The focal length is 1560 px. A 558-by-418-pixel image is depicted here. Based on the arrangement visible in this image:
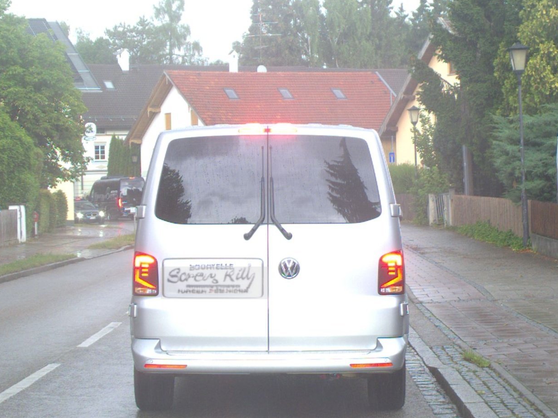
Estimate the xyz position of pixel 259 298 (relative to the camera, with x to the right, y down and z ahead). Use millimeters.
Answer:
(-126, 560, 9832)

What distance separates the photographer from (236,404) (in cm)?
980

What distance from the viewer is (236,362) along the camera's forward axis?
980 cm

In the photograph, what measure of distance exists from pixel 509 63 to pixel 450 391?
86.0ft

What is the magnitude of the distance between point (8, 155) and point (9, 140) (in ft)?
1.89

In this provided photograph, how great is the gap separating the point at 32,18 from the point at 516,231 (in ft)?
96.1

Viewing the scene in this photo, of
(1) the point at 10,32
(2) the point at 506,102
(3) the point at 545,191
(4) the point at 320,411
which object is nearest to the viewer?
(4) the point at 320,411

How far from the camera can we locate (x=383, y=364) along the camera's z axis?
981 centimetres

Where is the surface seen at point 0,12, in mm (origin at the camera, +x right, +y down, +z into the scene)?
(-10697, -7516, 59670)

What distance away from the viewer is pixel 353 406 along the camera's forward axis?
9.70 metres

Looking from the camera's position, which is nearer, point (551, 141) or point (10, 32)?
point (551, 141)

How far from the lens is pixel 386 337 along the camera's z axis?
9811 millimetres

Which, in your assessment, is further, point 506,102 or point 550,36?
point 506,102

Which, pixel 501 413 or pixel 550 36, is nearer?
pixel 501 413

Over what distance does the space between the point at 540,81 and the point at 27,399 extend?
2435 centimetres

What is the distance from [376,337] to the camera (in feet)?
32.2

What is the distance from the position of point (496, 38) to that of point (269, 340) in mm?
29627

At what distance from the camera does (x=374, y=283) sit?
983 centimetres

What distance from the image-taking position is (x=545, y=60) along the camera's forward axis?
3420 cm

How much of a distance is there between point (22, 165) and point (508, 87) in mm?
20261

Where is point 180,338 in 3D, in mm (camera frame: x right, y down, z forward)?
(-622, 814, 9824)

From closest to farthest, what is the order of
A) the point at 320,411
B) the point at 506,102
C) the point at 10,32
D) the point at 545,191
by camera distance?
the point at 320,411 → the point at 545,191 → the point at 506,102 → the point at 10,32

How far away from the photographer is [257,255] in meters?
9.67
